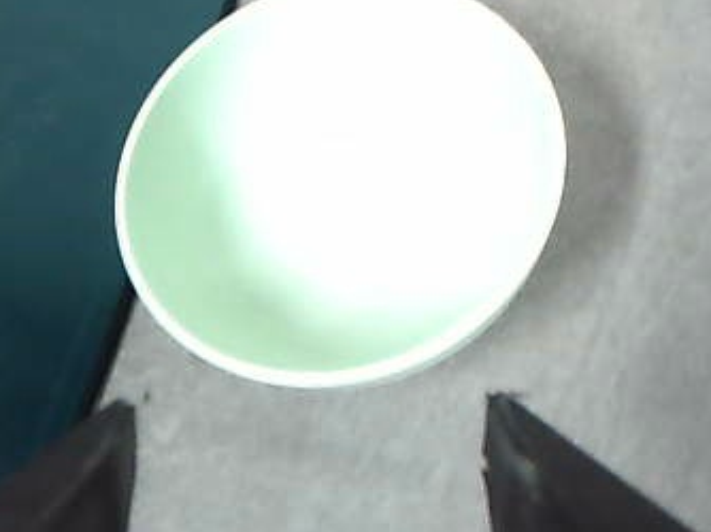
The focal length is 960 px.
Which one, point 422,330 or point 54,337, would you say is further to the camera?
point 54,337

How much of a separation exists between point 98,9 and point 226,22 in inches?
4.12

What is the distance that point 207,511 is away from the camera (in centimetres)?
30.8

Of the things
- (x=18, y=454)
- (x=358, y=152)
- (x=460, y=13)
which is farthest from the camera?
(x=358, y=152)

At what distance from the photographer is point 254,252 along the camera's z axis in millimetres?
341

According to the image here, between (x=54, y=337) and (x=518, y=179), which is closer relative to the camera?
(x=518, y=179)

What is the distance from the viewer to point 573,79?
0.338 m

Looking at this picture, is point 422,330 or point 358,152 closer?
point 422,330

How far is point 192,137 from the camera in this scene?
0.322 metres

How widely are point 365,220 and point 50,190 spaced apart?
0.124m

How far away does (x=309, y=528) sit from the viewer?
0.982 ft

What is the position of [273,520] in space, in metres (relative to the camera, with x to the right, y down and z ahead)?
(-0.025, 0.078, 0.303)

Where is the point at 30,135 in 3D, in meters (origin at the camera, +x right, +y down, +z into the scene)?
(-0.129, -0.052, 0.375)

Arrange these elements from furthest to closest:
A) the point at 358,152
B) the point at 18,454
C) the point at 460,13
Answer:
the point at 358,152
the point at 18,454
the point at 460,13

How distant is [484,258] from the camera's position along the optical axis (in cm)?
31.9

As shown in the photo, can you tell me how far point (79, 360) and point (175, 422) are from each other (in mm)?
41

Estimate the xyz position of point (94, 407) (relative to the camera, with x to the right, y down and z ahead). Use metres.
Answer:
(-0.089, 0.048, 0.330)

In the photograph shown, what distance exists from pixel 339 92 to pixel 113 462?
257 mm

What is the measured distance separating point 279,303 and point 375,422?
54 mm

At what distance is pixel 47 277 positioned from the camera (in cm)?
34.8

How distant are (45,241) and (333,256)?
0.110m

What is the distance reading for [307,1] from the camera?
314 millimetres

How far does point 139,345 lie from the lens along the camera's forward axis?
336 millimetres
